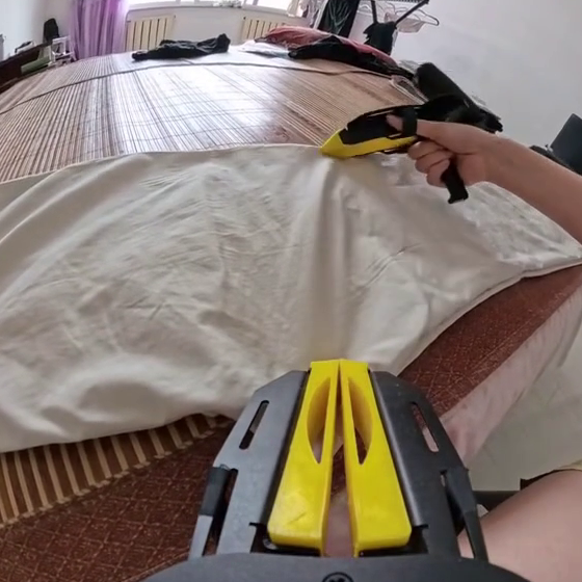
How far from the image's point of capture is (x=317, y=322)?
15.83 inches

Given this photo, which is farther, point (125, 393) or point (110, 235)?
point (110, 235)

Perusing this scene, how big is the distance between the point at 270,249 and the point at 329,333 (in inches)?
6.97

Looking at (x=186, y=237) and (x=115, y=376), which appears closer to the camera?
(x=115, y=376)

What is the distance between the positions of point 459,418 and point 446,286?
0.819ft

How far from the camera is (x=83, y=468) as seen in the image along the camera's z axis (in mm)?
250

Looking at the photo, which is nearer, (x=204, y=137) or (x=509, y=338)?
(x=509, y=338)

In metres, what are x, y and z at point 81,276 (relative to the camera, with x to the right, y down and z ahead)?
(-0.310, -0.038, 0.388)

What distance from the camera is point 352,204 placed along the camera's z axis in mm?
634

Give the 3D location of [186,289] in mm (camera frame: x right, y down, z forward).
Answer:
(-142, -7, 397)

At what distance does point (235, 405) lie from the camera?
0.30 meters

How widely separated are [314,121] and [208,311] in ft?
3.16

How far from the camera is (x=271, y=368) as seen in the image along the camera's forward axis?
0.34 m

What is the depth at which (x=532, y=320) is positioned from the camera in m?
0.56

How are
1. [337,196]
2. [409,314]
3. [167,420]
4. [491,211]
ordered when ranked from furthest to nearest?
1. [491,211]
2. [337,196]
3. [409,314]
4. [167,420]

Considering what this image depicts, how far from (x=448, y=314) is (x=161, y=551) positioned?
1.762 feet

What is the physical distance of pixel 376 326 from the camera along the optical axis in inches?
16.17

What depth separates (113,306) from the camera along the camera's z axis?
0.37 metres

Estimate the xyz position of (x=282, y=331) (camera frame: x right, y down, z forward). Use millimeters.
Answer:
(-12, 51, 382)

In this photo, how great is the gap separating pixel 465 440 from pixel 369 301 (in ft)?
0.93

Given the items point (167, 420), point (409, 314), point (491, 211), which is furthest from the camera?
point (491, 211)

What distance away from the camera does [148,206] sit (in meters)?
0.53

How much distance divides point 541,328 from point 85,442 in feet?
3.06
